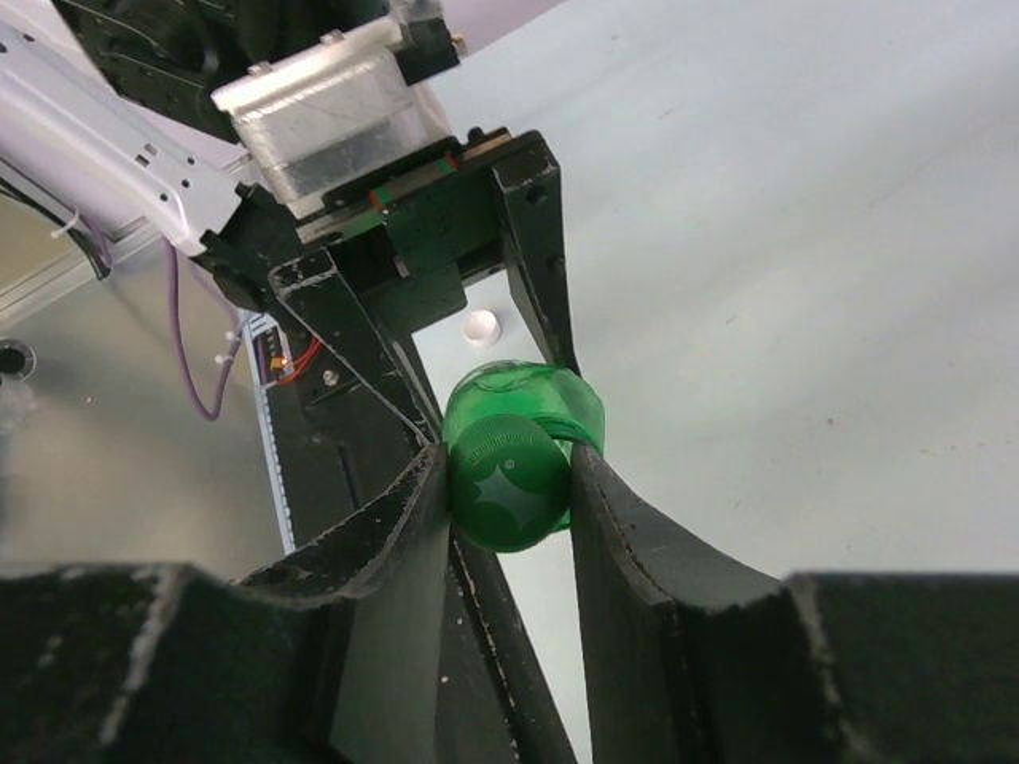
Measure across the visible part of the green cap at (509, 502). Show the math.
Real size ≈ 3.1 cm
Endpoints: (509, 414), (509, 551)
Apparent size = 551 − 414 = 137 px
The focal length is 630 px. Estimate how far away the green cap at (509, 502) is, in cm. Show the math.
Distance = focal length × real size / apparent size = 630 × 3.1 / 137 = 14.3 cm
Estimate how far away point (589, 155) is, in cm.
59.7
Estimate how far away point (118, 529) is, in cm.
57.2
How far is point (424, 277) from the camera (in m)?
0.253
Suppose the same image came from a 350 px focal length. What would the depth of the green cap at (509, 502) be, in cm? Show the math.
Distance = focal length × real size / apparent size = 350 × 3.1 / 137 = 7.9 cm
